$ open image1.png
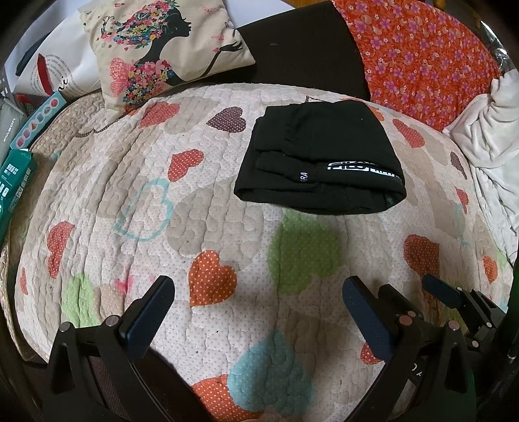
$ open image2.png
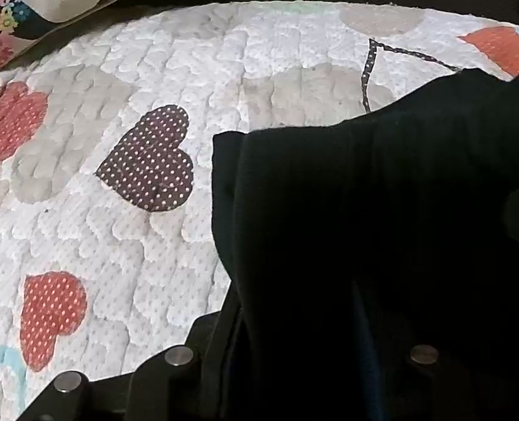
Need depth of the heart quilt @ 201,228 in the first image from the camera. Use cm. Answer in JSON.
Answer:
{"answer_cm": 22.3}
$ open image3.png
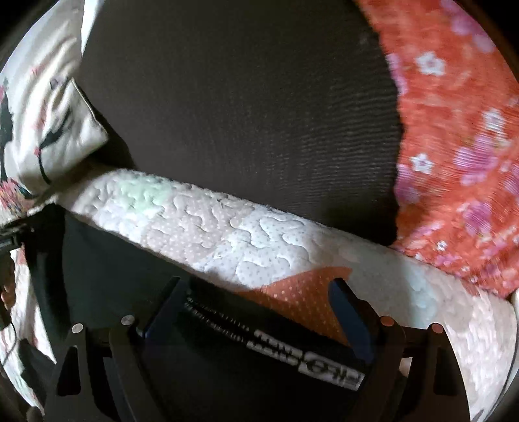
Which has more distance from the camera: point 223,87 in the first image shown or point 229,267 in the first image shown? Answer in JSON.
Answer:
{"answer": "point 223,87 in the first image shown"}
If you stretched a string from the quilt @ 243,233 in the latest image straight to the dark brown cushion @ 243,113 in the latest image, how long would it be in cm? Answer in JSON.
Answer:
{"answer_cm": 7.5}
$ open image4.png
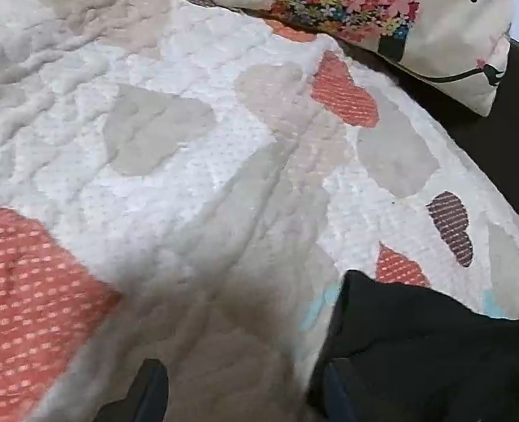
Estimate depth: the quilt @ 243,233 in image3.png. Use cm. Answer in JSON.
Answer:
{"answer_cm": 13.2}
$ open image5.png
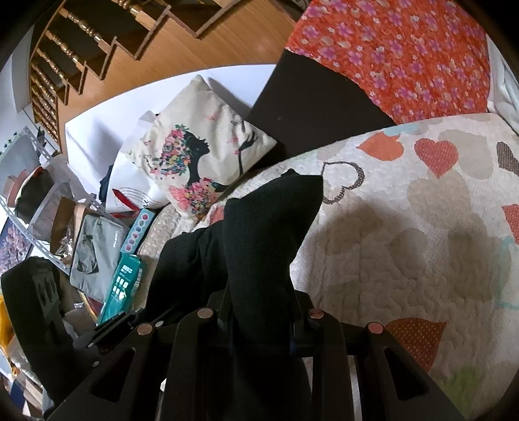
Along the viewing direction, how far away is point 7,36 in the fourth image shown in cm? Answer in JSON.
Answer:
{"answer_cm": 15.4}
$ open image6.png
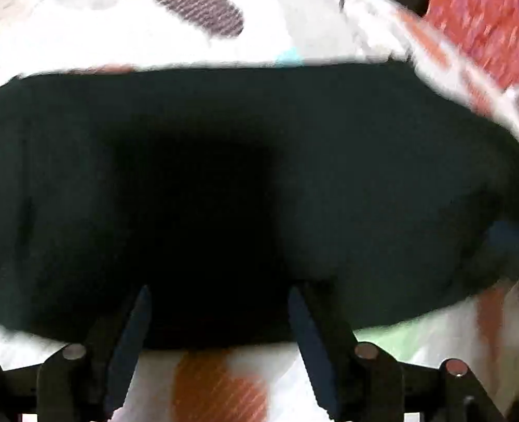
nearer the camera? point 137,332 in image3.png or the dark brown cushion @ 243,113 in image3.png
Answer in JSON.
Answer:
{"answer": "point 137,332 in image3.png"}
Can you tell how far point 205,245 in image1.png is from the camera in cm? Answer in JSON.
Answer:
{"answer_cm": 21.3}
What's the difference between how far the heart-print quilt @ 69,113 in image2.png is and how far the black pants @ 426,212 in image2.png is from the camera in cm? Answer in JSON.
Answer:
{"answer_cm": 15.7}
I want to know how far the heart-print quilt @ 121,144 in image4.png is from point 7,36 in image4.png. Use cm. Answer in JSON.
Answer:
{"answer_cm": 8.9}
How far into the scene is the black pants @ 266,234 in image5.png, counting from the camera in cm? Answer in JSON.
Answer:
{"answer_cm": 9.0}
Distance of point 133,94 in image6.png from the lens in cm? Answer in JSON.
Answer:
{"answer_cm": 15.5}
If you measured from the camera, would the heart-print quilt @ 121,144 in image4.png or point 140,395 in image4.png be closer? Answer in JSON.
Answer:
{"answer": "point 140,395 in image4.png"}
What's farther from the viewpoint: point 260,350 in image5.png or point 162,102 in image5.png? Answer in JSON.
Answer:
{"answer": "point 162,102 in image5.png"}
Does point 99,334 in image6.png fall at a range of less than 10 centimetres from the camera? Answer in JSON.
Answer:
{"answer": true}
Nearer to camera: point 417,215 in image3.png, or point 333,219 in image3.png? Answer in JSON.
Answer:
{"answer": "point 417,215 in image3.png"}
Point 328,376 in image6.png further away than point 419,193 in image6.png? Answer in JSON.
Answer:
{"answer": false}
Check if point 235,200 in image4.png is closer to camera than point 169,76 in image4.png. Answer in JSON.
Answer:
{"answer": true}
